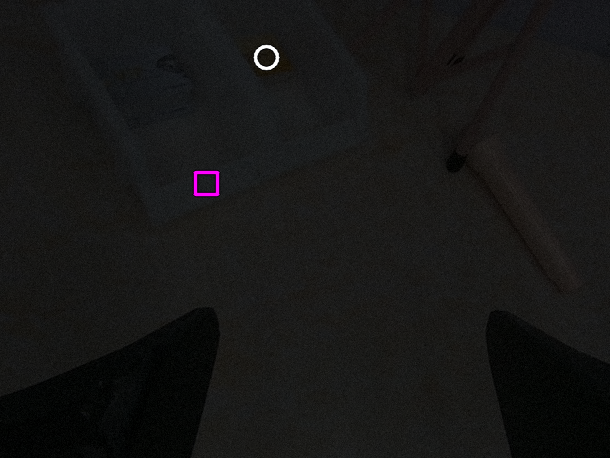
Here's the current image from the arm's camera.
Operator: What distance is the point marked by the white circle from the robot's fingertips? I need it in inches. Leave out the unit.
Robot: 17.0
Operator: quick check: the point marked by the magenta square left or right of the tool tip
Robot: left
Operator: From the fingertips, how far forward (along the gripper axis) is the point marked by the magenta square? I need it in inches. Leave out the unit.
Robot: 8.8
